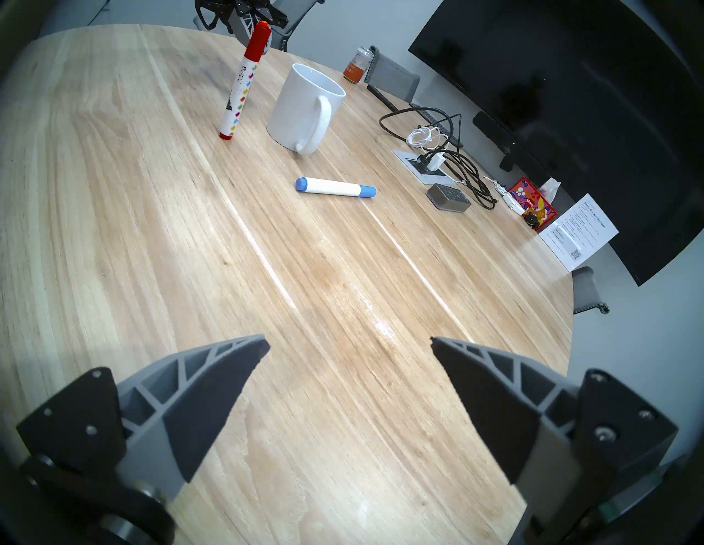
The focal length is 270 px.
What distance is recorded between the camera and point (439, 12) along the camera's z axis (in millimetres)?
1118

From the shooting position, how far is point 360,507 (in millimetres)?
154

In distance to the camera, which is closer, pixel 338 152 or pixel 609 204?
pixel 338 152

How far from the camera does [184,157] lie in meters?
0.258

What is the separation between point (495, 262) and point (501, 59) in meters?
1.120

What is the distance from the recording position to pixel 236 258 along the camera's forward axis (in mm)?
223

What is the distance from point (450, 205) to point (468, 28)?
46.90 inches

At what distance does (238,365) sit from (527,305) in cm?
58.5

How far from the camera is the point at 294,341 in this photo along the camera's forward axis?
0.206 m

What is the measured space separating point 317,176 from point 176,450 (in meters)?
0.361

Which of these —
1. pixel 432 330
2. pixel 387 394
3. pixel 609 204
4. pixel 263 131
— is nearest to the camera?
pixel 387 394

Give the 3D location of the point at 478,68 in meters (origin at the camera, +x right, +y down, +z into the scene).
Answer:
(0.617, -0.937, 1.107)

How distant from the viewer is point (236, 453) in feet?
0.463

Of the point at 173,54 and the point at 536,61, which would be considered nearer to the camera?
the point at 173,54

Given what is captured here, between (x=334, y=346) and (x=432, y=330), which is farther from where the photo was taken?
(x=432, y=330)

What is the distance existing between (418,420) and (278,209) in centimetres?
24.7

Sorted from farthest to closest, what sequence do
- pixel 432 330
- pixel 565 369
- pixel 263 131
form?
pixel 565 369
pixel 263 131
pixel 432 330

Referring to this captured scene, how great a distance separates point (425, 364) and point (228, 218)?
0.239 metres

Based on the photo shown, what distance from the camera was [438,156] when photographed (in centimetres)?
64.4

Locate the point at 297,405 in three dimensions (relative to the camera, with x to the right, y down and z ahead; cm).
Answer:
(-3.5, 9.6, 17.7)

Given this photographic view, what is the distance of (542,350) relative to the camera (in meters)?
0.433

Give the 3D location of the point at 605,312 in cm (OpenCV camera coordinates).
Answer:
(88.2, 15.7, 76.5)

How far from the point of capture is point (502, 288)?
1.606ft
